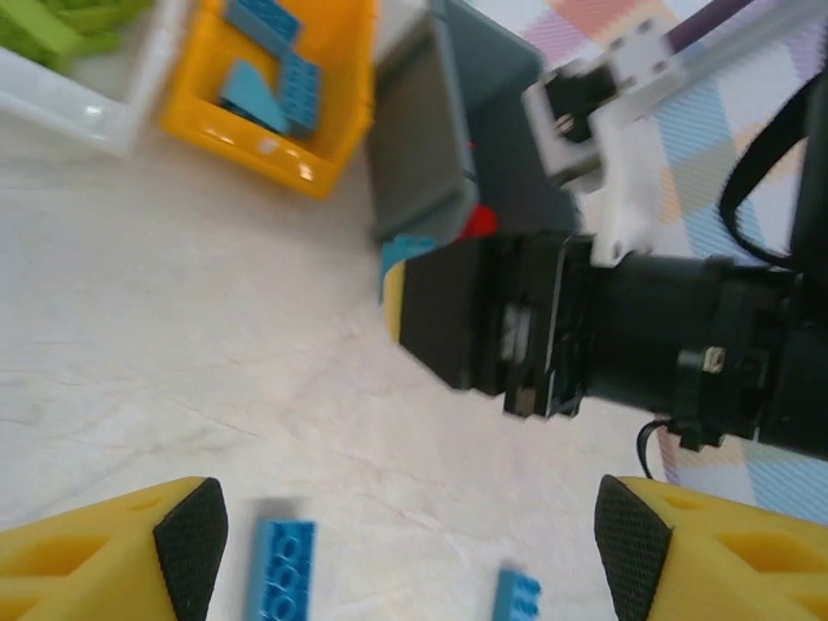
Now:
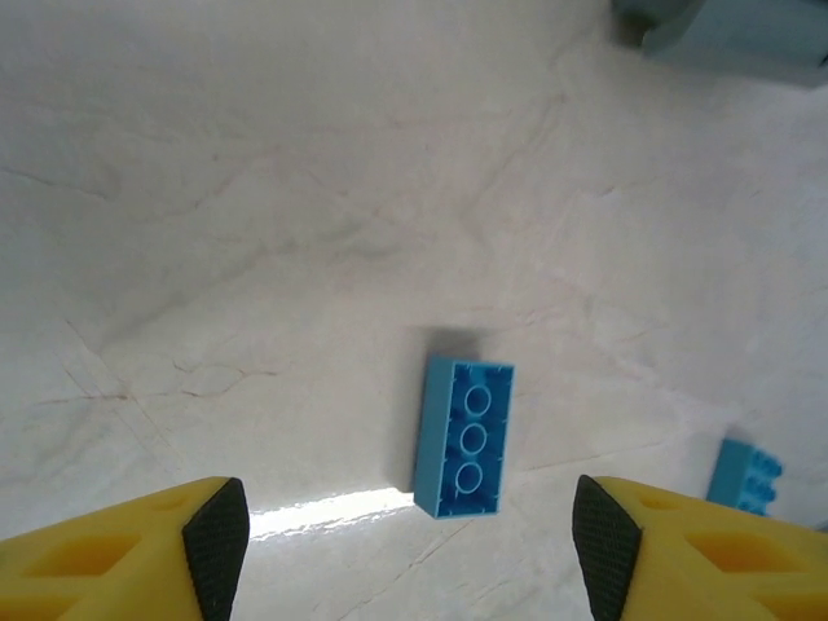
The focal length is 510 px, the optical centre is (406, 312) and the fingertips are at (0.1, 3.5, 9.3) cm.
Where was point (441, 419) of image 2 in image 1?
[261, 565]
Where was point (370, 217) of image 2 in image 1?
[216, 424]
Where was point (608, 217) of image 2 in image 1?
[391, 411]
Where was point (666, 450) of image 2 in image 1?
[453, 582]
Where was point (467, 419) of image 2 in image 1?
[283, 564]
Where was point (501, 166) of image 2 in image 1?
[309, 383]
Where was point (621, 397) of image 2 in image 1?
[411, 541]
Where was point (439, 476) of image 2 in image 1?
[259, 610]
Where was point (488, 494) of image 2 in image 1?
out of view
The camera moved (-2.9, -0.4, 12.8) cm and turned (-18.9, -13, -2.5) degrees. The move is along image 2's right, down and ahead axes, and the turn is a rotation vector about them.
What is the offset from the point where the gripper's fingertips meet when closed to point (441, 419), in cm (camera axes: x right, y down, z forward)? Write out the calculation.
Same point in image 1: (261, 565)
Lens distortion: small
Without the rotation = (261, 565) rotated by (18.9, 13, 2.5) degrees = (383, 370)
Disparity in x = 383 - 441 = -58 px
Pixels from centre = 383 - 406 = -23 px
Depth = (focal length · move right - pixels from centre · move ahead) / disparity = (510 · (-2.9) - (-23) · 12.8) / (-58) = (-1479 - (-294.4)) / (-58) = -1184.6 / (-58) = 20.4 cm
Right of the camera = (x - centre x) · depth / focal length = (441 - 406) · 20.4 / 510 = 1.4 cm
Down from the camera = (y - centre y) · depth / focal length = (419 - 312) · 20.4 / 510 = 4.3 cm
Offset = (right, down, depth) - fingertips = (1.4, 4.3, 20.4) - (0.1, 3.5, 9.3) = (1.3, 0.8, 11.1) cm
Would closing now pinch that exact spot? no
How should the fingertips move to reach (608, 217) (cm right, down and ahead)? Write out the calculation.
Same point in image 1: (391, 411)
Lens distortion: small
Without the rotation = (391, 411) rotated by (18.9, 13, 2.5) degrees = (508, 243)
Disparity in x = 508 - 608 = -100 px
Pixels from centre = 508 - 406 = 102 px
Depth = (focal length · move right - pixels from centre · move ahead) / disparity = (510 · (-2.9) - 102 · 12.8) / (-100) = (-1479 - 1305.6) / (-100) = -2784.6 / (-100) = 27.8 cm
Right of the camera = (x - centre x) · depth / focal length = (608 - 406) · 27.8 / 510 = 11.0 cm
Down from the camera = (y - centre y) · depth / focal length = (217 - 312) · 27.8 / 510 = -5.2 cm
Offset = (right, down, depth) - fingertips = (11.0, -5.2, 27.8) - (0.1, 3.5, 9.3) = (10.9, -8.7, 18.5) cm
Would closing now pinch that exact spot? no
